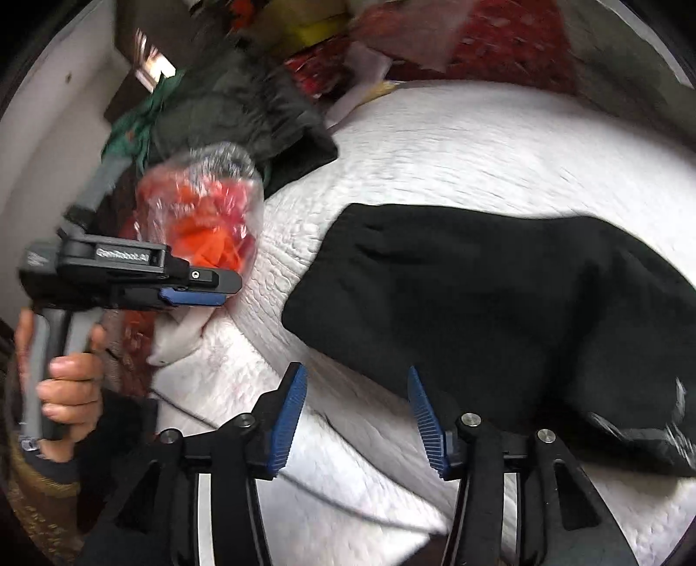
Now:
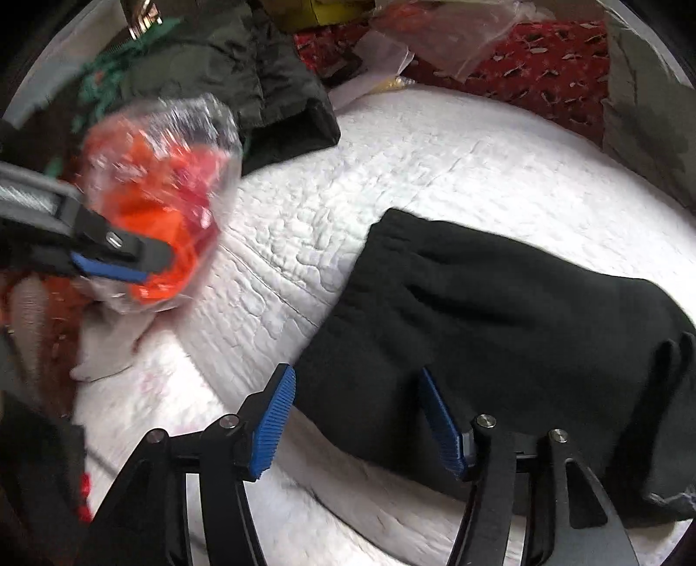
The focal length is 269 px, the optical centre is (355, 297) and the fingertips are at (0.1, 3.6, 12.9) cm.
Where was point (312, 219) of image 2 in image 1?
[317, 220]
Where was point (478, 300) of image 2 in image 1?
[412, 256]
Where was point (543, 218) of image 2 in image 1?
[490, 182]
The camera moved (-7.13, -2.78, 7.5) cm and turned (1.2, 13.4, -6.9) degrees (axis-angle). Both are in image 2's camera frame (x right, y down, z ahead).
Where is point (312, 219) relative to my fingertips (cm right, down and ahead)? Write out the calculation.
In image 1: (317, 220)
Lens distortion: small
Corrected for the turn = (317, 220) rotated by (-1.2, -13.4, 6.9) degrees = (260, 214)
Shift in x = 260 - 312 = -52 px
Pixels from centre = 260 - 355 = -95 px
Depth = (focal length × move right - pixels from centre × move ahead) / shift = (269 × (-7.13) - (-95) × 7.5) / (-52) = (-1917.97 - (-712.5)) / (-52) = -1205.47 / (-52) = 23.2 cm
Right of the camera ≈ -3.8 cm
Down from the camera ≈ -7.1 cm
From the fingertips = (right, down, depth) - fingertips = (-3.8, -7.1, 23.2) - (0.1, 3.6, 12.9) = (-3.9, -10.7, 10.3) cm
Between the fingers? no
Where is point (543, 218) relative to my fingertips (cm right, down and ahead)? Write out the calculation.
In image 1: (490, 182)
Lens distortion: too large to triangulate
Estimated depth ≈ 19.0 cm
Right of the camera ≈ 16.9 cm
Down from the camera ≈ -7.1 cm
From the fingertips = (right, down, depth) - fingertips = (16.9, -7.1, 19.0) - (0.1, 3.6, 12.9) = (16.8, -10.7, 6.1) cm
Between the fingers? no
